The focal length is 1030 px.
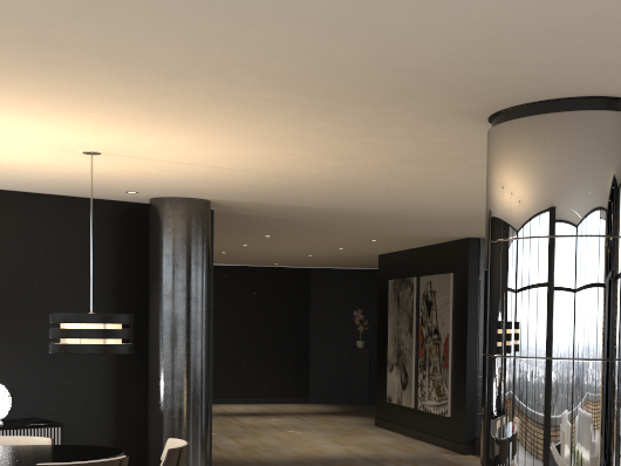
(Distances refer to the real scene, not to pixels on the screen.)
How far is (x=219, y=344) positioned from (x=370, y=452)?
7.88 m

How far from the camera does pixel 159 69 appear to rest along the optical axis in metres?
4.70

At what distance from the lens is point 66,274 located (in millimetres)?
9408

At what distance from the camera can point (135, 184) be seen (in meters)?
8.60

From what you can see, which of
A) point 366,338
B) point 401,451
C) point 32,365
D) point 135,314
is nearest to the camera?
point 32,365

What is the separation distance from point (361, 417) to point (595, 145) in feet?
43.6

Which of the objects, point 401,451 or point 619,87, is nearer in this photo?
point 619,87

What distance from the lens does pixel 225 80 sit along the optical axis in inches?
191

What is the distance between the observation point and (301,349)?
20.7 m

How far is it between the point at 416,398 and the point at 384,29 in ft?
36.2

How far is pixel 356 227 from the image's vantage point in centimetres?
1199

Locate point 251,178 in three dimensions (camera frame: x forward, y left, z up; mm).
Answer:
(8094, 448, 405)

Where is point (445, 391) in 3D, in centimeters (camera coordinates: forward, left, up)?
(1333, -177, -207)

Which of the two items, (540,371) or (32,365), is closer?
(540,371)

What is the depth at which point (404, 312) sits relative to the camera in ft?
49.4

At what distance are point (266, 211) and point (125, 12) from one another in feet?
21.6

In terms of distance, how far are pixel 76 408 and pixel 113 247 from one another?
151 centimetres

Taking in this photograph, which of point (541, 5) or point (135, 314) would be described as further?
point (135, 314)

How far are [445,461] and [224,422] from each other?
217 inches

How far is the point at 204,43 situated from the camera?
4257 mm

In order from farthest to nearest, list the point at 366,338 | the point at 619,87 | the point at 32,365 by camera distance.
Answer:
the point at 366,338 → the point at 32,365 → the point at 619,87

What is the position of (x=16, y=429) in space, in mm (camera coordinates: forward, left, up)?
(8422, 2385, -1597)

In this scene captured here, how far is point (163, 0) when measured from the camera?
372 cm
